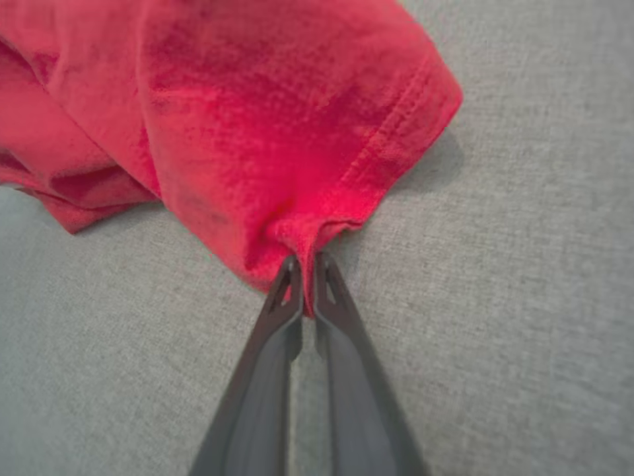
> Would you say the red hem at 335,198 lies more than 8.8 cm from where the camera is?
Yep.
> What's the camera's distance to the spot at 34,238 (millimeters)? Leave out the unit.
213
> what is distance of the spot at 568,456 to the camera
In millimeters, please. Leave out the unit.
70
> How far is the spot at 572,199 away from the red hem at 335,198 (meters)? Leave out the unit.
0.070
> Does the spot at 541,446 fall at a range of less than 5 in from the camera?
Yep.
